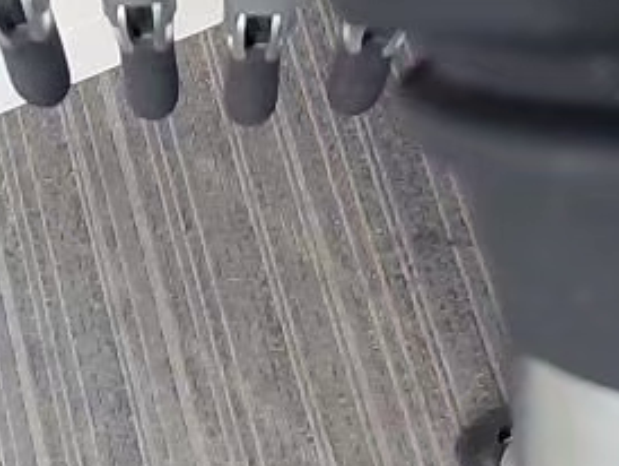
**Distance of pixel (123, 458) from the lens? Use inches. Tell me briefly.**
The z-distance from the camera to pixel (123, 458) is 24.0 in.

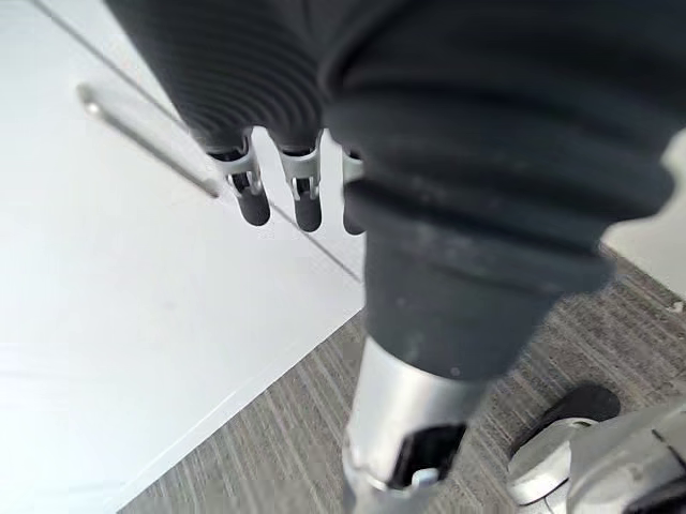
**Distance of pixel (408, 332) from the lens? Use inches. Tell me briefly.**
The z-distance from the camera to pixel (408, 332) is 2.7 in.

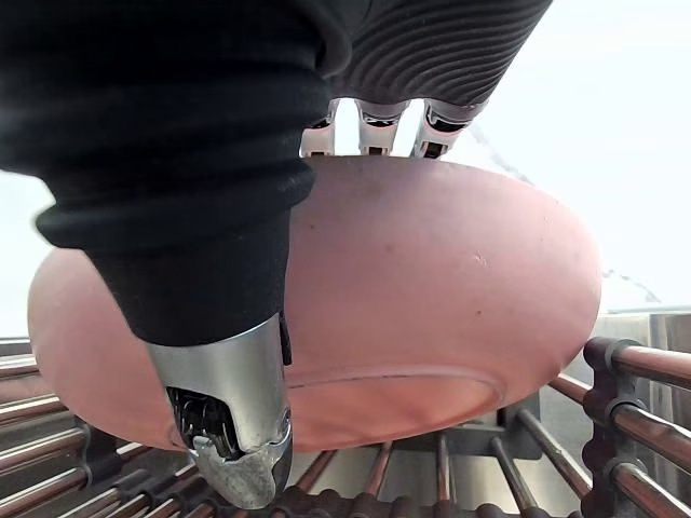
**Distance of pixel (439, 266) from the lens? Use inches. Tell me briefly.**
The z-distance from the camera to pixel (439, 266) is 3.8 in.

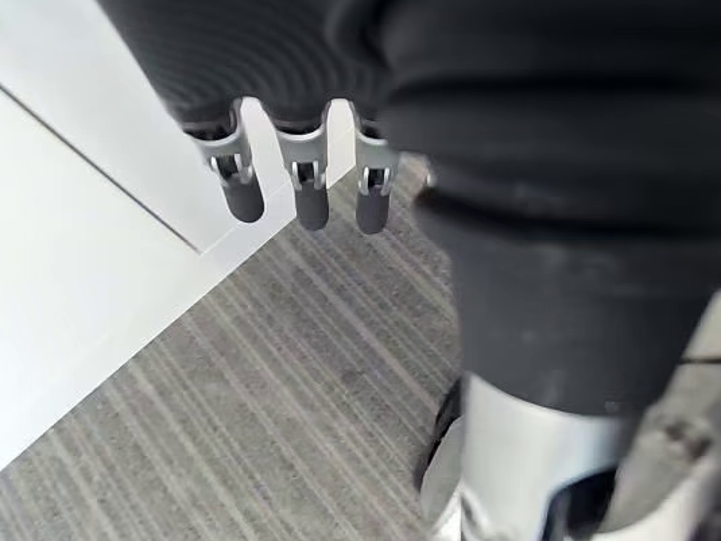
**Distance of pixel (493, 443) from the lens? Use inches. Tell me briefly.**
The z-distance from the camera to pixel (493, 443) is 3.7 in.

